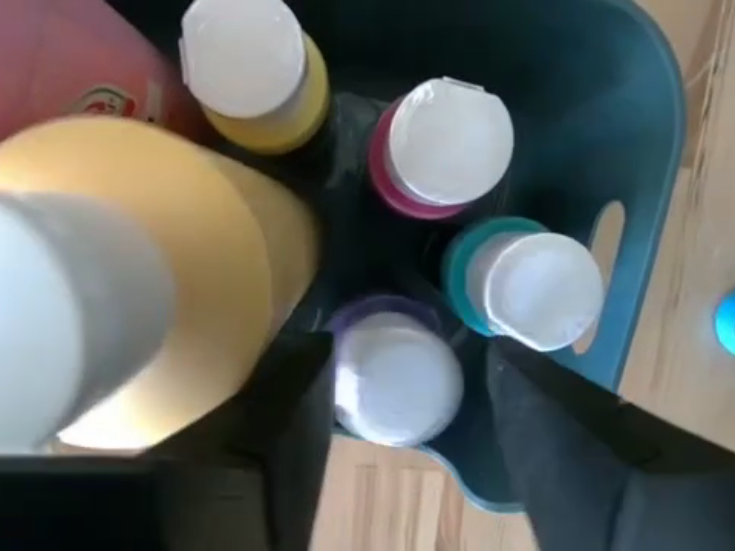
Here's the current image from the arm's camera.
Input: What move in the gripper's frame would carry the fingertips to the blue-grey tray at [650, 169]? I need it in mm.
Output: right: 66 millimetres; up: 38 millimetres; forward: 40 millimetres
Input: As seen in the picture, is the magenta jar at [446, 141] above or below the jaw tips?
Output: above
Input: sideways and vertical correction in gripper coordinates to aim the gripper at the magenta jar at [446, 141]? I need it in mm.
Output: right: 6 millimetres; up: 47 millimetres
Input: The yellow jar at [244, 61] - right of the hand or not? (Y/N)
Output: N
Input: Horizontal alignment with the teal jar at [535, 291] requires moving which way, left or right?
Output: right
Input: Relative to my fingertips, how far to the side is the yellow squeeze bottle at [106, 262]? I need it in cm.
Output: left: 3.7 centimetres
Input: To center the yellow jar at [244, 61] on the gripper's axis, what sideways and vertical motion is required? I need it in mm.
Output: left: 36 millimetres; up: 63 millimetres
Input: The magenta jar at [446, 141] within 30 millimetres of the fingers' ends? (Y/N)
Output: N
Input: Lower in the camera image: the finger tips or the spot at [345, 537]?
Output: the spot at [345, 537]
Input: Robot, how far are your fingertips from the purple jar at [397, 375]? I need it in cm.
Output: about 0.4 centimetres
